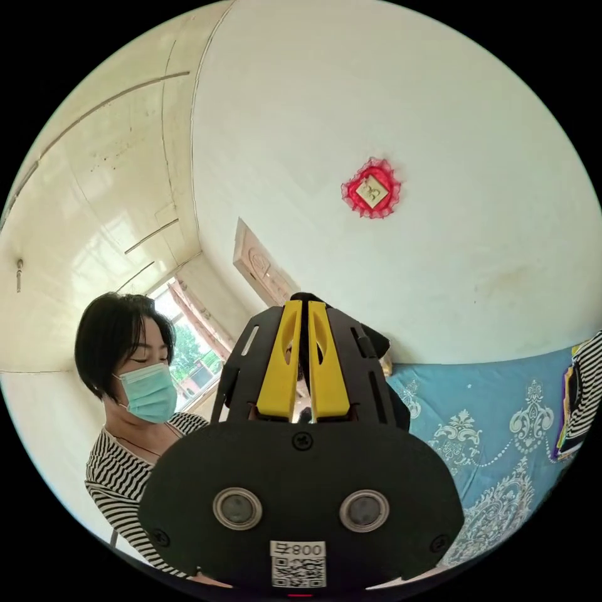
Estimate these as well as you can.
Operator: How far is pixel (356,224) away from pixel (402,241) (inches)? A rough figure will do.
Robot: Roughly 7in
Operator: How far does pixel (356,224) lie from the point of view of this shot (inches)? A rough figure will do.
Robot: Roughly 23in
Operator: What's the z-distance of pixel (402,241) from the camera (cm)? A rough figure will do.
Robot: Roughly 50cm
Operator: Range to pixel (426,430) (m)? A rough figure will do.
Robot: Roughly 0.48m
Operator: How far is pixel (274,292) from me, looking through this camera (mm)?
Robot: Roughly 1667mm
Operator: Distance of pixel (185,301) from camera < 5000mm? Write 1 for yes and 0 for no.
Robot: 1
